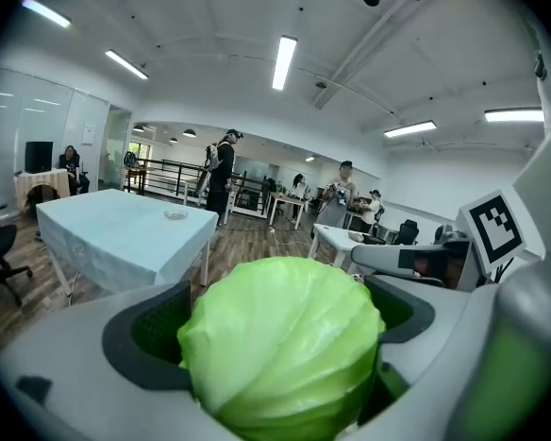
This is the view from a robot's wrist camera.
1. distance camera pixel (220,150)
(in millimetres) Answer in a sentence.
In this image, the depth of pixel (220,150) is roughly 1967 mm.
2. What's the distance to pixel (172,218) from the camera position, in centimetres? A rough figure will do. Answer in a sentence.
From the lens, pixel (172,218) is about 79 cm away.
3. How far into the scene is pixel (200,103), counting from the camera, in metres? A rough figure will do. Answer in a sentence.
Seen from the camera, pixel (200,103) lies at a depth of 2.67 m.
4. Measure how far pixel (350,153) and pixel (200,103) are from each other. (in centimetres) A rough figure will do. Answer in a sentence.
The estimated distance from pixel (200,103) to pixel (350,153) is 426 cm.
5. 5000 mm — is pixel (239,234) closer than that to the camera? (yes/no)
yes
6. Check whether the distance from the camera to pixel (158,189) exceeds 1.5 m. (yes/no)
yes
